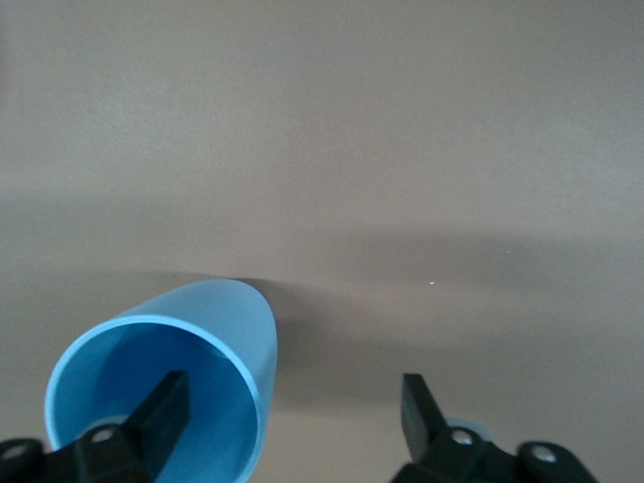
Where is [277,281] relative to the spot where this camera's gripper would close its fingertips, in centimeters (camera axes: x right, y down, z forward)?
(-1.8, -3.6, 7.5)

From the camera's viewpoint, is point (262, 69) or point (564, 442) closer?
point (262, 69)

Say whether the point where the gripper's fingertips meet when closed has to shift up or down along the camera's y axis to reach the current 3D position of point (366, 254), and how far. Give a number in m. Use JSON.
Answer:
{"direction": "up", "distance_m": 0.053}

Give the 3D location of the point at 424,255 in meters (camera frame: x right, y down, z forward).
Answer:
(0.060, 0.007, 0.236)

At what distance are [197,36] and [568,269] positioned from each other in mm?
258

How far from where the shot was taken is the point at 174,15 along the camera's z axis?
8.54 inches

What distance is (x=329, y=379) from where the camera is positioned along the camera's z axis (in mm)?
249

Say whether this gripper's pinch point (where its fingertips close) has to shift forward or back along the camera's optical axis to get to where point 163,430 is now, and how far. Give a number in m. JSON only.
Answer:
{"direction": "back", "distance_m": 0.036}

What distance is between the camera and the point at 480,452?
100 millimetres

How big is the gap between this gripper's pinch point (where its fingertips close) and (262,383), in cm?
2.3

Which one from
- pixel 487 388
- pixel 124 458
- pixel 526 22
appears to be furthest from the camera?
pixel 487 388

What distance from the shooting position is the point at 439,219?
0.762 feet

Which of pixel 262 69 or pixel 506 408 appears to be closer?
pixel 262 69

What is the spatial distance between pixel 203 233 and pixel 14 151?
0.122 metres

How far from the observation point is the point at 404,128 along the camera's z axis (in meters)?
0.225

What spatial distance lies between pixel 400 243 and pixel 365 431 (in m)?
0.126

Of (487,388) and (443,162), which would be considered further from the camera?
(487,388)

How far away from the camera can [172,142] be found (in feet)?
0.746

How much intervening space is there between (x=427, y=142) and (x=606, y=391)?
0.648 ft

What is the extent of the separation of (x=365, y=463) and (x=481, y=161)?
0.680 ft

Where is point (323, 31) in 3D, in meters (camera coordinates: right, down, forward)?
(-0.001, -0.119, 0.217)

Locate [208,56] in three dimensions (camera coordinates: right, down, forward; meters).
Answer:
(-0.066, -0.106, 0.220)

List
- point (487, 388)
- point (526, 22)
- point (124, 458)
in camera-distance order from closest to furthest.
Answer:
point (124, 458) < point (526, 22) < point (487, 388)

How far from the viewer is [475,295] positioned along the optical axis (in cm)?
23.9

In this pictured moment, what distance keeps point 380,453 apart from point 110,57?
295 millimetres

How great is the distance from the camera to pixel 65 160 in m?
0.230

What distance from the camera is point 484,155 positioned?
8.91 inches
